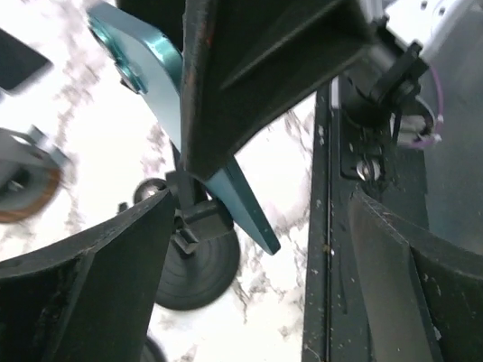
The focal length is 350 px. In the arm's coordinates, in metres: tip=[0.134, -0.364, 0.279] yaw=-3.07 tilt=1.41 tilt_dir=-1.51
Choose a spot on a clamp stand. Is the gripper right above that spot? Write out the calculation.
Clamp stand: at (23, 175)
Going straight down, the gripper lands at: (259, 215)
Error right in the image ≈ -0.266 m
Error up in the image ≈ 0.126 m
Image right, in the arm's axes = (cos(yaw), sin(yaw)) = (cos(-3.07), sin(-3.07)) = (-0.997, -0.072)
Image up, in the arm's axes = (-sin(yaw), cos(yaw)) = (0.072, -0.997)
Move = error right × image right + error up × image up = -0.266 × (-0.997, -0.072) + 0.126 × (0.072, -0.997) = (0.274, -0.106) m
Goal = tip + move = (0.134, -0.364) + (0.274, -0.106) = (0.408, -0.470) m
Length of the move = √(0.274² + (-0.106)²) = 0.294 m
Lined up (within 0.02 m)? 0.294 ≥ 0.02, so no
